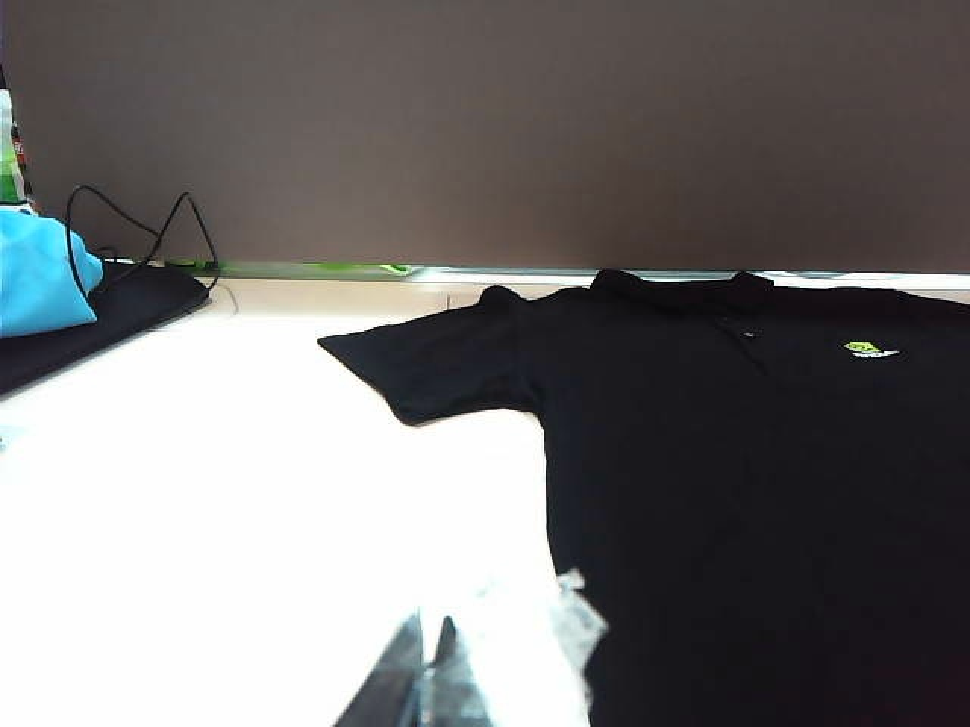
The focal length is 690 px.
The lateral correction needed for the black cloth at <760, 453> is to the right.
The forward distance from the fingertips along the gripper's pointing direction to the black cloth at <760, 453> is 30.3 cm.
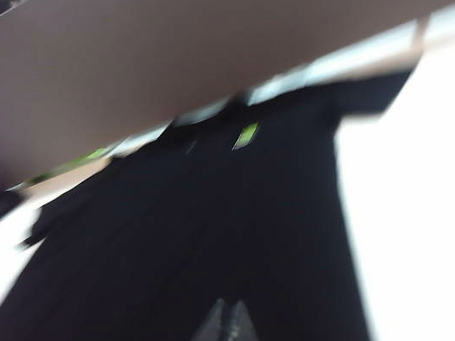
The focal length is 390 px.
The lateral correction needed for the black cloth at <193, 220> is to the left.
The forward distance from the fingertips along the gripper's pointing direction to the black cloth at <193, 220> is 29.7 cm.
